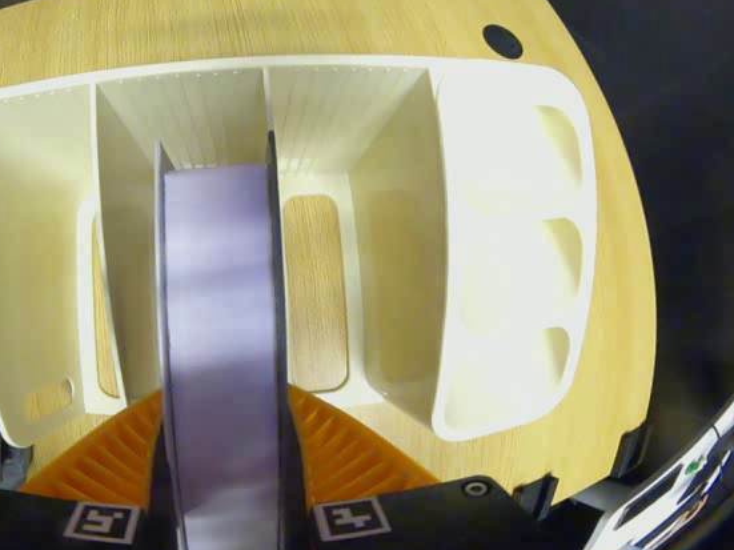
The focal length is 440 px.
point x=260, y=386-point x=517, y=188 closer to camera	point x=260, y=386
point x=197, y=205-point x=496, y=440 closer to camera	point x=197, y=205
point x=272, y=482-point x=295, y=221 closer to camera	point x=272, y=482
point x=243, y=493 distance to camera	10.6 centimetres
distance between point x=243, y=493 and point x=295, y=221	25.1 centimetres
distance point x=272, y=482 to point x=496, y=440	31.1 centimetres
